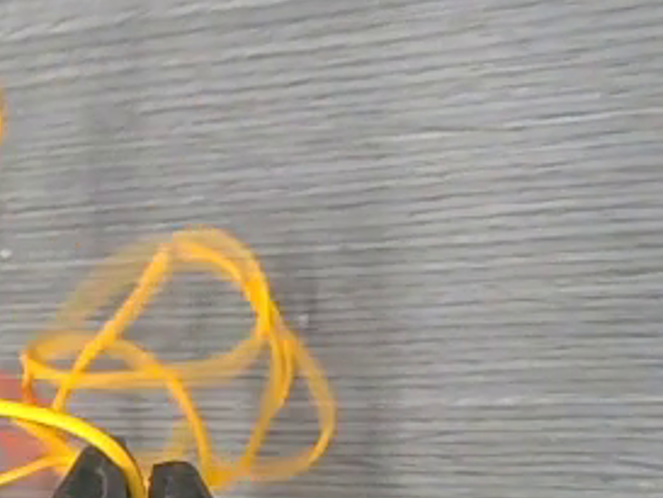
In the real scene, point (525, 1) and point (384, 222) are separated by 2.0 inches, point to point.
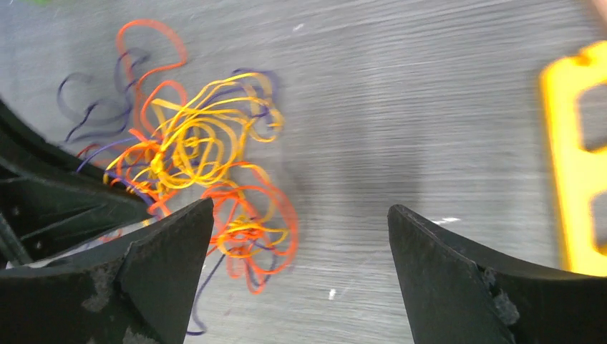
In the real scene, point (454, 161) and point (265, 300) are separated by 6.8 inches, point to point.
